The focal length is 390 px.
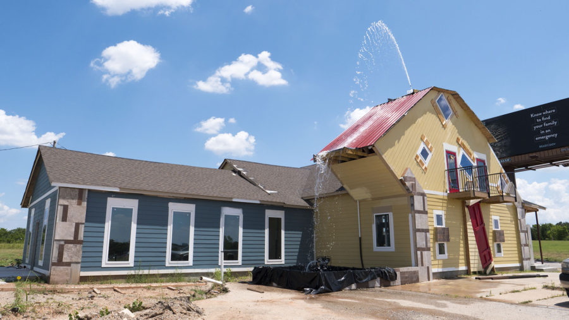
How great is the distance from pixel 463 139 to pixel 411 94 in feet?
11.4

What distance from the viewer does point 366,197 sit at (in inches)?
666

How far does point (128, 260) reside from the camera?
14125 millimetres

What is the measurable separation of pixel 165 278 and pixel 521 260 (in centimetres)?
1744

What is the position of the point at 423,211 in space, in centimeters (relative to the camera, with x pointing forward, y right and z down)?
(1540, 554, 207)

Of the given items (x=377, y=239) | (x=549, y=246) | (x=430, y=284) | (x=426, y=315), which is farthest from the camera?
(x=549, y=246)

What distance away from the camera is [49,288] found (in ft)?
37.4

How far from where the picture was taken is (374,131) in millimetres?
15852

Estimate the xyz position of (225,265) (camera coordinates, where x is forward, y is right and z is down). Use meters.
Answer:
(16.38, -2.51, 4.48)

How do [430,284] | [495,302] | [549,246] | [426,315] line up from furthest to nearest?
[549,246], [430,284], [495,302], [426,315]

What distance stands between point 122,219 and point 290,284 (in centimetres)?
675

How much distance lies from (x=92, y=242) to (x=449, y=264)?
14012mm

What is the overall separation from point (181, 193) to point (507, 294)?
1173cm

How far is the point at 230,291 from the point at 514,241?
15.8 metres

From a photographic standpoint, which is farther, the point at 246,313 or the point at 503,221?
the point at 503,221

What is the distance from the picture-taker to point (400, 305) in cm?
920

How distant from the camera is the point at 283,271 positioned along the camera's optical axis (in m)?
12.9

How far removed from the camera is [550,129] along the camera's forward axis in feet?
71.4

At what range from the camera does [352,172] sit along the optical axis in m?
16.6

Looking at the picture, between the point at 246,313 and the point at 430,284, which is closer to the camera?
the point at 246,313

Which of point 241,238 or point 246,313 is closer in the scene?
point 246,313

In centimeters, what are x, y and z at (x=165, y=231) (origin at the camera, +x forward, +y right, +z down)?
(1515, -468, 283)

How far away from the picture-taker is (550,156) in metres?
21.8
